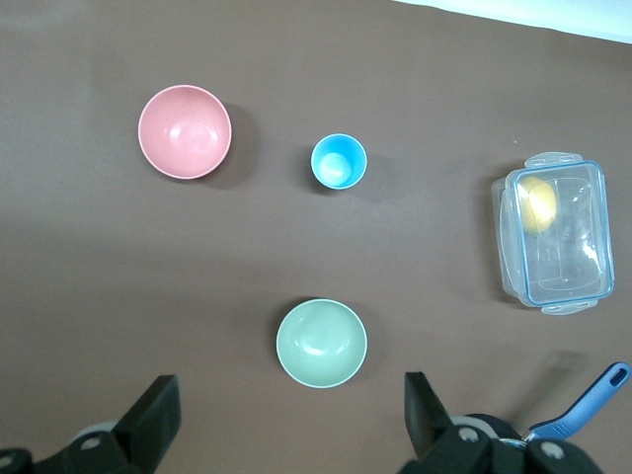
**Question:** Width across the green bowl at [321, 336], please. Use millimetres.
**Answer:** I'd say 138 millimeters.

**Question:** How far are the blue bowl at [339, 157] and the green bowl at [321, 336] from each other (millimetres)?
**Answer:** Looks like 285 millimeters.

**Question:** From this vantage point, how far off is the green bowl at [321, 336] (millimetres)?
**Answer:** 611 millimeters, roughly.

